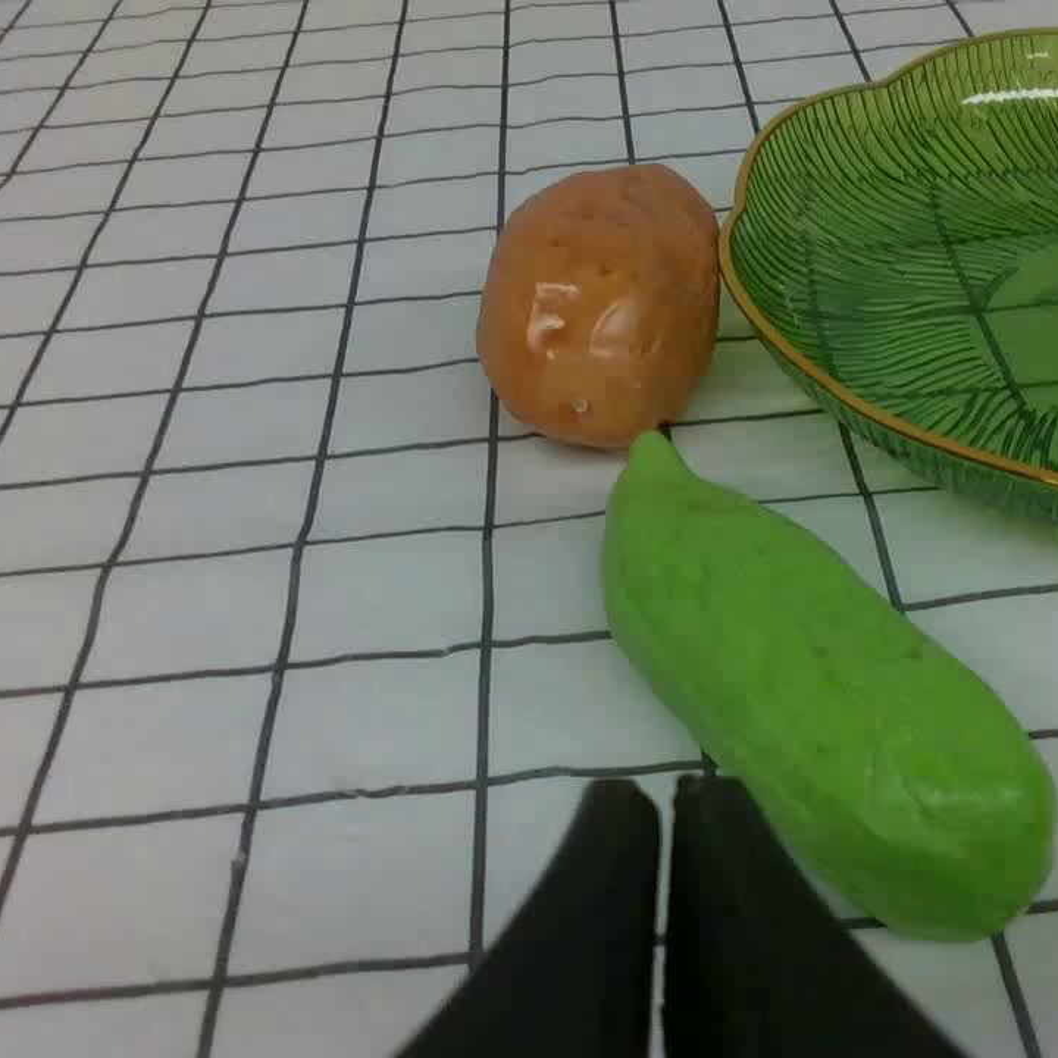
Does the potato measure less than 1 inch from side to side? Nope
